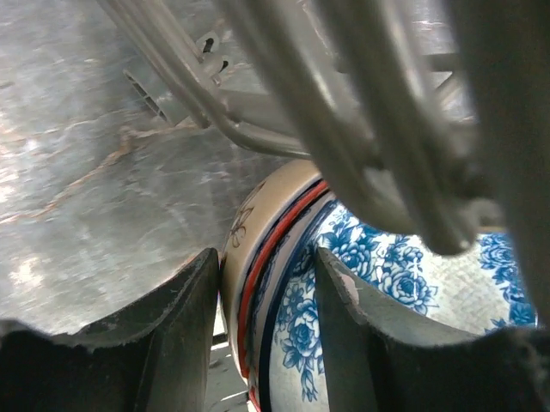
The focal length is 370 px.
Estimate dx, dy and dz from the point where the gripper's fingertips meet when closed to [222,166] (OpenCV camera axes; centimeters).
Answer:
(-2.0, -3.8, 2.4)

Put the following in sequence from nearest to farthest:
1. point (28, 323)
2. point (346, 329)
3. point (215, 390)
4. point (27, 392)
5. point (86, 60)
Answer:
point (27, 392)
point (346, 329)
point (86, 60)
point (28, 323)
point (215, 390)

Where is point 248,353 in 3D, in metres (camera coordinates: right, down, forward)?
(-0.009, 0.053, 0.132)

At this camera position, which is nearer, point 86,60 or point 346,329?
point 346,329

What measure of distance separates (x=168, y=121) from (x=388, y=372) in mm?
130

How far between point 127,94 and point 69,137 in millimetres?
28

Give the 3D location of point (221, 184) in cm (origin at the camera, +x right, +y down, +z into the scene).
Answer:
(-2.5, -1.0, 17.6)

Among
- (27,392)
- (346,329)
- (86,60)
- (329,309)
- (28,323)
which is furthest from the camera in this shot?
(28,323)

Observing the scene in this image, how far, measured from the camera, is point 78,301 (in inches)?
6.43

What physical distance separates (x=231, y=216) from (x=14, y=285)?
0.316 feet

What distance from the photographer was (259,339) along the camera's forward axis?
12.9cm

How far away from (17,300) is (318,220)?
5.11 inches

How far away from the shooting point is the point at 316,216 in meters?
0.128

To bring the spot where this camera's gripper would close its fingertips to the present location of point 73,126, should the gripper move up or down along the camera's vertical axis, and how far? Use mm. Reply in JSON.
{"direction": "up", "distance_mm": 50}

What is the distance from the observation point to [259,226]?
12.8 centimetres

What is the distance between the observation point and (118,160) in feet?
0.500

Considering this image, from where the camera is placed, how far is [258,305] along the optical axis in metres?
0.129

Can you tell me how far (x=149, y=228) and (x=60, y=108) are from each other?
0.061 meters

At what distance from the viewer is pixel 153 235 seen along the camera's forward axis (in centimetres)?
16.9

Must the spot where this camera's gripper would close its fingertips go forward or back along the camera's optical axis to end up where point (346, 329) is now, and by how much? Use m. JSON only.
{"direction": "back", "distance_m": 0.056}

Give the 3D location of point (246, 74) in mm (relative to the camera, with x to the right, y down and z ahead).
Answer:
(-13, -58, 164)

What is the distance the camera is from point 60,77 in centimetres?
13.5

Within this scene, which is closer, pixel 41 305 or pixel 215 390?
pixel 41 305

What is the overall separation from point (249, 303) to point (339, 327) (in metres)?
0.037

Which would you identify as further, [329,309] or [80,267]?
[80,267]

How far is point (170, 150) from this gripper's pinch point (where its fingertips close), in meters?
0.060

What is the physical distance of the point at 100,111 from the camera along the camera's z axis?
0.473 ft
